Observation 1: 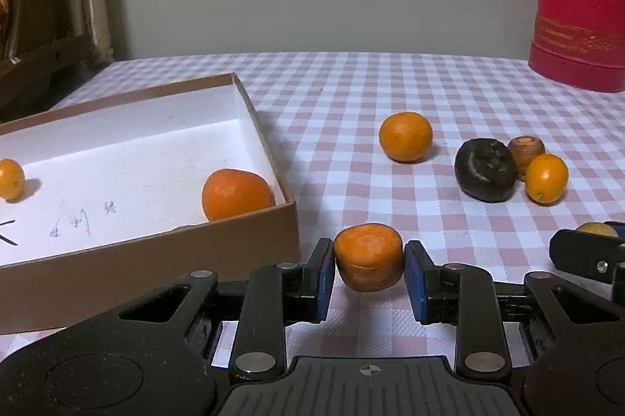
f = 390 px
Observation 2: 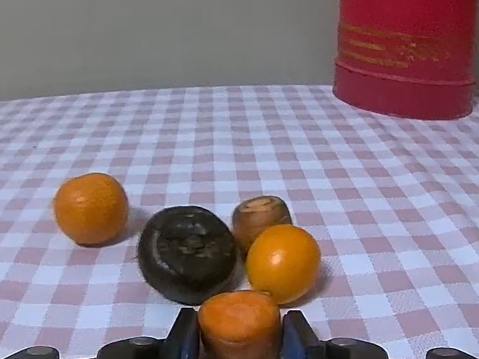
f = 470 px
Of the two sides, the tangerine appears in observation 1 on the right.
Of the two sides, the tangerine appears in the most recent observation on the left.
